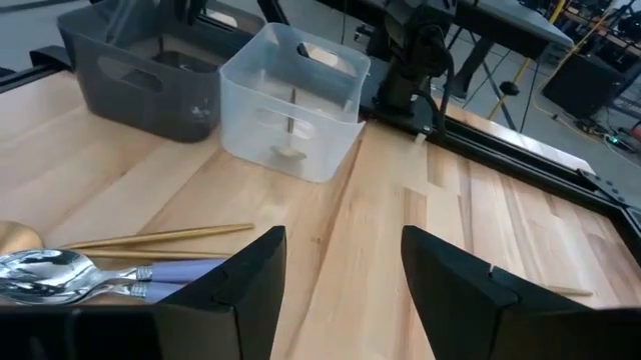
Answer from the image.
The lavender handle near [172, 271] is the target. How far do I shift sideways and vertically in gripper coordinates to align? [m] Left by 0.110 m, then down by 0.079 m.
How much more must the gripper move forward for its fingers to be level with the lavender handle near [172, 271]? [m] About 0.088 m.
